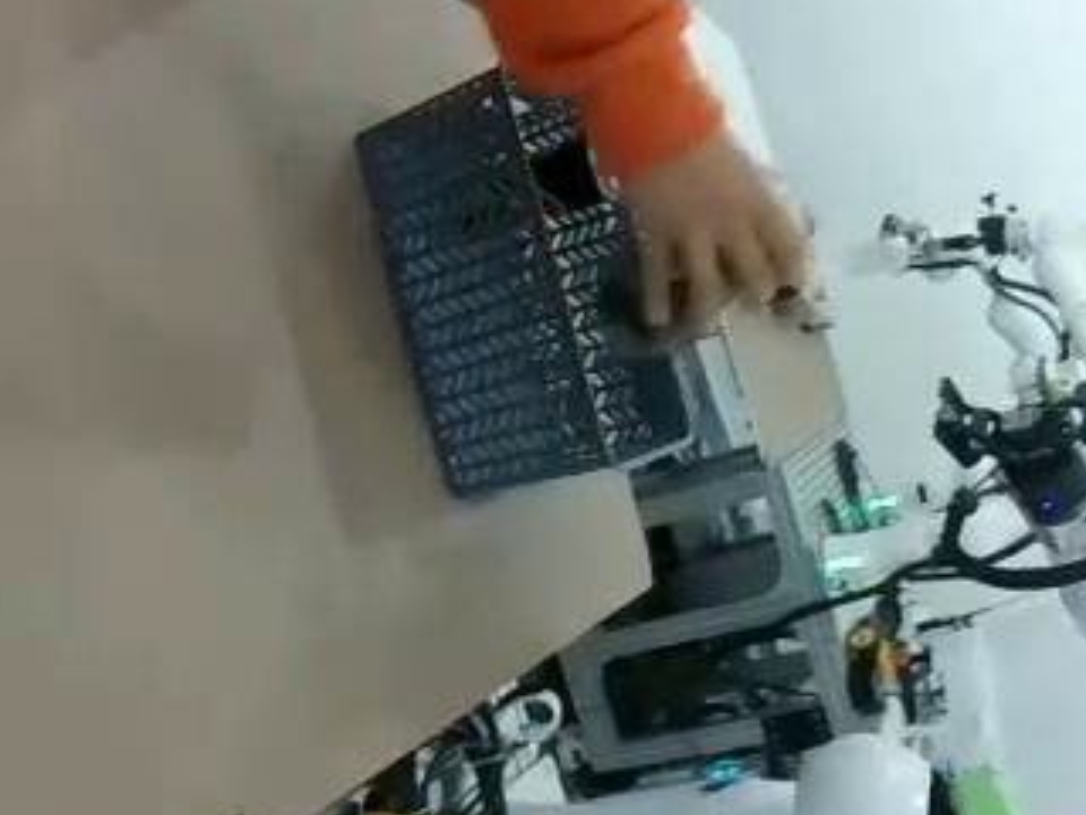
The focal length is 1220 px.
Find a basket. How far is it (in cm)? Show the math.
Pixel: (500, 269)
Endpoints: (462, 87), (576, 475)
Size in the image = √((576 − 462)² + (475 − 87)²) = 404 px
Real size ≈ 28.5 cm
Depth = focal length × real size ÷ size in the image = 1220 × 28.5 ÷ 404 = 86.1 cm
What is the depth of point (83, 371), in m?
0.553
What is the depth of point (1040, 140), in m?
4.029
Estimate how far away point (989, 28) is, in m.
4.042
